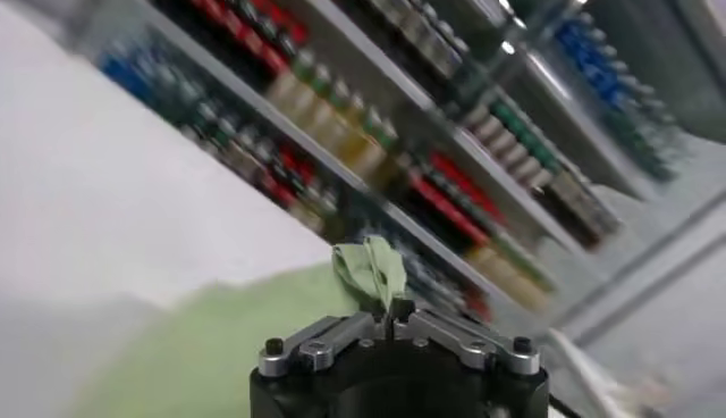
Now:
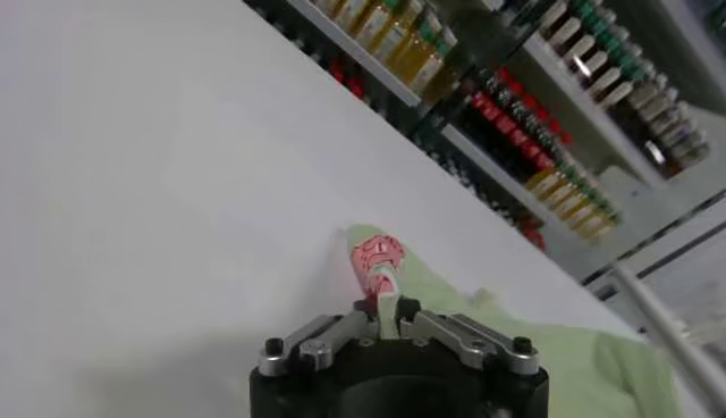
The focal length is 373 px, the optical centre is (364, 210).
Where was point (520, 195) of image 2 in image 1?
[461, 267]
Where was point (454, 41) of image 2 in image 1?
[393, 134]
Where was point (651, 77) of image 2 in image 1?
[565, 166]
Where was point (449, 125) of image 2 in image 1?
[392, 205]
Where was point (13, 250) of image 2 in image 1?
out of view
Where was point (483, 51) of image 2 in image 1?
[416, 145]
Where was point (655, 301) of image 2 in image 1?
[588, 366]
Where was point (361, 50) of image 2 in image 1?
[309, 141]
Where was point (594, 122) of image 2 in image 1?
[521, 201]
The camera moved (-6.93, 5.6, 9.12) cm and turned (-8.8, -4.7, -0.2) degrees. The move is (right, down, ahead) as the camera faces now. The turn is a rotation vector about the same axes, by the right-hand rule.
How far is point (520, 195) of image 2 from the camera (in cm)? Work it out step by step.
In image 1: (461, 267)
Lens distortion: small
Without the rotation = (461, 267) rotated by (8.8, 4.7, 0.2) degrees = (493, 210)
Shift in x = 493 - 520 = -27 px
Pixels from centre = 493 - 364 = 129 px
Depth = (focal length * move right - pixels from centre * move ahead) / shift = (373 * (-6.93) - 129 * 9.12) / (-27) = (-2584.89 - 1176.48) / (-27) = -3761.37 / (-27) = 139.3 cm
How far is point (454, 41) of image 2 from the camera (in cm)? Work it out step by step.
In image 1: (393, 134)
Lens distortion: small
Without the rotation = (393, 134) rotated by (8.8, 4.7, 0.2) degrees = (427, 71)
Shift in y = 71 - 41 = 30 px
Pixels from centre = 71 - 210 = -139 px
Depth = (focal length * move down - pixels from centre * move ahead) / shift = (373 * 5.6 - (-139) * 9.12) / 30 = (2088.8 - (-1267.68)) / 30 = 3356.48 / 30 = 111.9 cm
